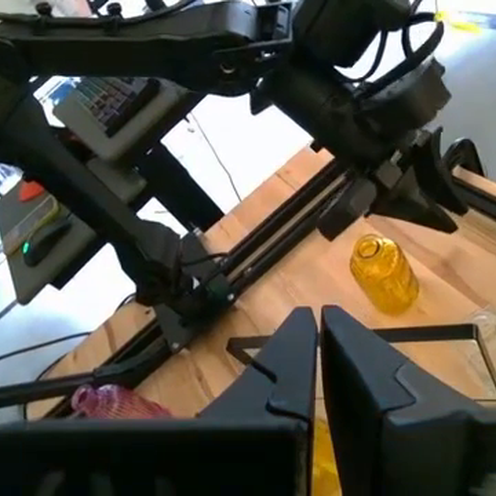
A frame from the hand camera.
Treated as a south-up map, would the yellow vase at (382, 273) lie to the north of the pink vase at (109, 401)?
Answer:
no
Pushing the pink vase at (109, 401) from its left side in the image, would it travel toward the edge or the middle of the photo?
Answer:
the middle
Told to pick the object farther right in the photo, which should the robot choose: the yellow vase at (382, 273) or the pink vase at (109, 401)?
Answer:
the yellow vase
